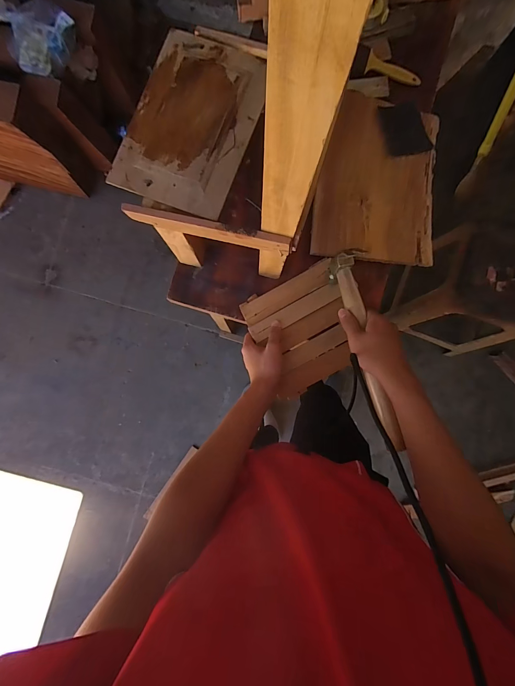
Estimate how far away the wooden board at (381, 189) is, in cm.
60.2
